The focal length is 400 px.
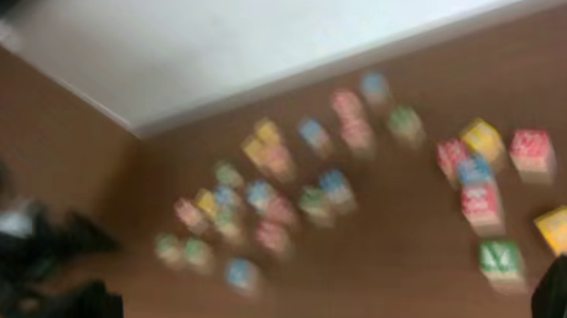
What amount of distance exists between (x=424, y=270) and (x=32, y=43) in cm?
95.4

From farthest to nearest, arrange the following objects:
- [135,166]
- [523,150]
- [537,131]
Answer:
1. [135,166]
2. [537,131]
3. [523,150]

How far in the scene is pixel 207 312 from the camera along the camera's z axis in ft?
1.98

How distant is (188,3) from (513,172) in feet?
1.93

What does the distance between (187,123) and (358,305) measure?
2.188 feet

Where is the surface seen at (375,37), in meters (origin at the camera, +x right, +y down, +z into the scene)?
(0.159, -0.209, 0.682)

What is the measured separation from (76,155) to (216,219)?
0.59 m

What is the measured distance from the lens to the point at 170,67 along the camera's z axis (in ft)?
2.91

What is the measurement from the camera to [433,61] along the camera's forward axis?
23.54 inches

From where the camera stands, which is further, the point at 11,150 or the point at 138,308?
the point at 11,150

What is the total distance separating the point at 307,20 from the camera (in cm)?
68.5

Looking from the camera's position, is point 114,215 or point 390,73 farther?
point 114,215

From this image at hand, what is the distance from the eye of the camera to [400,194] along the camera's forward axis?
19.92 inches

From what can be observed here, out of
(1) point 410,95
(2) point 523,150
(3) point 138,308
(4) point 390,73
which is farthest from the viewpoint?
(3) point 138,308

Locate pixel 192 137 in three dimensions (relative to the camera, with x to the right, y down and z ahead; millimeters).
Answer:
(-206, -48, 930)

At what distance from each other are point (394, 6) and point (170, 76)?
0.52m

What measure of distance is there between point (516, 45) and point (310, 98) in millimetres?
346

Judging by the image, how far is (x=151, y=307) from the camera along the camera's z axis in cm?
68.6

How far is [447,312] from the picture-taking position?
15.62 inches

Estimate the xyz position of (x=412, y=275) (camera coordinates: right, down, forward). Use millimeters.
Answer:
(144, 129, 439)

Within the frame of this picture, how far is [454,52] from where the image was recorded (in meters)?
0.58

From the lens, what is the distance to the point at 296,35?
0.72 m

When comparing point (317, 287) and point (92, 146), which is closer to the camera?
point (317, 287)
